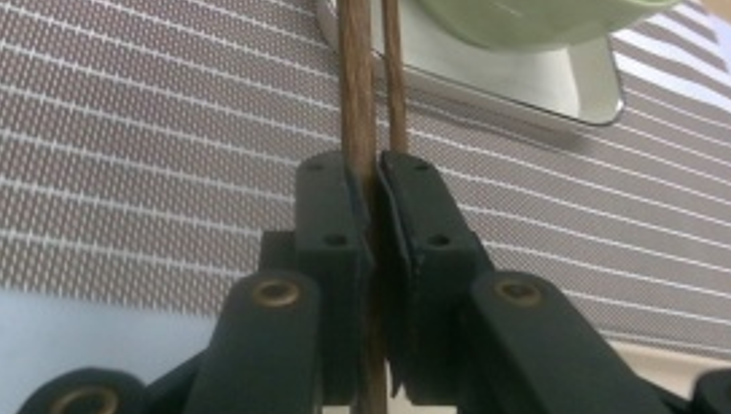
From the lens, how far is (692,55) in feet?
1.183

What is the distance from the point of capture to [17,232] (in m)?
0.133

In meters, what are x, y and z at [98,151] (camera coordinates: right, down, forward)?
(-0.073, -0.015, 0.151)

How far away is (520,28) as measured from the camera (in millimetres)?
215

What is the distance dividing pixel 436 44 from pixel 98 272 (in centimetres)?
15.8

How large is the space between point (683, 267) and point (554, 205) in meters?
0.077

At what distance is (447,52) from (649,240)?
0.122m

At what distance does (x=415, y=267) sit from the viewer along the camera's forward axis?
0.075m

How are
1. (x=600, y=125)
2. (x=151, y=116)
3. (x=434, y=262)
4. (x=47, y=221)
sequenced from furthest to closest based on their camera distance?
1. (x=600, y=125)
2. (x=151, y=116)
3. (x=47, y=221)
4. (x=434, y=262)

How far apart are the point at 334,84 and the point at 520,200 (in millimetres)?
86

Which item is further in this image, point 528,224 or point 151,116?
point 528,224

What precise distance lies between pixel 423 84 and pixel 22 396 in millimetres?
165

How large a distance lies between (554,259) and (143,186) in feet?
0.507

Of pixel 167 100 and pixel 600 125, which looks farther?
pixel 600 125

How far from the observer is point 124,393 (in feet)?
0.177

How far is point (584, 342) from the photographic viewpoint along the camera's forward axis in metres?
0.062

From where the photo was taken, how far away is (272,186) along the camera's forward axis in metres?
0.176

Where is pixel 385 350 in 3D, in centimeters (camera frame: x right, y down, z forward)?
(0.3, 2.1, 8.8)

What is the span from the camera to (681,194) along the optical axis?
0.296 m

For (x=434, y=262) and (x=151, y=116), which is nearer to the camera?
(x=434, y=262)

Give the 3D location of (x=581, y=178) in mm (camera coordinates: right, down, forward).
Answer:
(91, -13, 259)

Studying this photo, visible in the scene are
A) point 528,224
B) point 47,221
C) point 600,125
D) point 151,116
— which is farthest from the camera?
point 600,125

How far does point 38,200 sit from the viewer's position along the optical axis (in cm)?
13.9
